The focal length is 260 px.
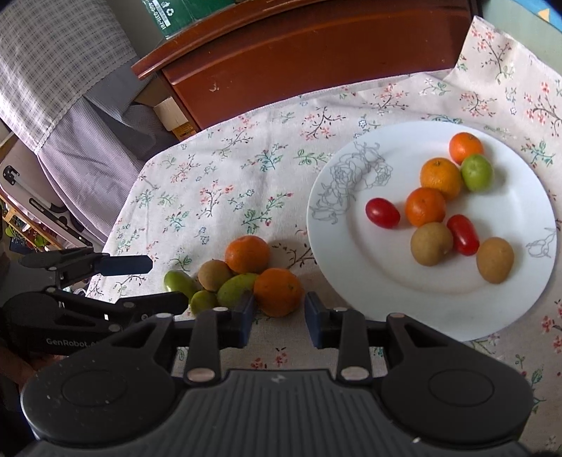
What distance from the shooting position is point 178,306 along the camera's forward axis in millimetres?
181

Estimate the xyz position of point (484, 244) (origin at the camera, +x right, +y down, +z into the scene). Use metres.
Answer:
(0.127, 0.005, 0.123)

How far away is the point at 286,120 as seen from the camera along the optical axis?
0.31m

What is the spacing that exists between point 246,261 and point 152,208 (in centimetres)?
21.6

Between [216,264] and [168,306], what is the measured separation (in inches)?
1.99

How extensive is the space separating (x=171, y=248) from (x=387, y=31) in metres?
0.36

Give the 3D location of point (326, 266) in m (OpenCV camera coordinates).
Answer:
(0.032, 0.020, 0.170)

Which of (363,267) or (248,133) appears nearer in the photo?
(363,267)

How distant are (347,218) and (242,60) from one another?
0.822 feet

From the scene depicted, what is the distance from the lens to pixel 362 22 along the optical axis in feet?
0.72

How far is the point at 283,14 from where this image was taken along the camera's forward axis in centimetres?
22.2

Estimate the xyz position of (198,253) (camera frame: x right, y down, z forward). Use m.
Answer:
(-0.077, 0.017, 0.247)

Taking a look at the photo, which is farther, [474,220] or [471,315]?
[474,220]

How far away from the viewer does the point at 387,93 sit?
0.909ft

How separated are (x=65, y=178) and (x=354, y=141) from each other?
0.65m

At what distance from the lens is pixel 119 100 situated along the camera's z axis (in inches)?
17.32

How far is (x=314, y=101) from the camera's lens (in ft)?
1.00

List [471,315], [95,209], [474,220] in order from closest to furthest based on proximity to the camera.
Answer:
1. [471,315]
2. [474,220]
3. [95,209]

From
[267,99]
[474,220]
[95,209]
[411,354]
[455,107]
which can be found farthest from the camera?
[95,209]

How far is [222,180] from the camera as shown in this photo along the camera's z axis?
30.0 cm

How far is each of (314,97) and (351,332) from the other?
31.8 centimetres

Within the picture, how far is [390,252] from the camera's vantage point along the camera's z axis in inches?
6.62

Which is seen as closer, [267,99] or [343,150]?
[343,150]
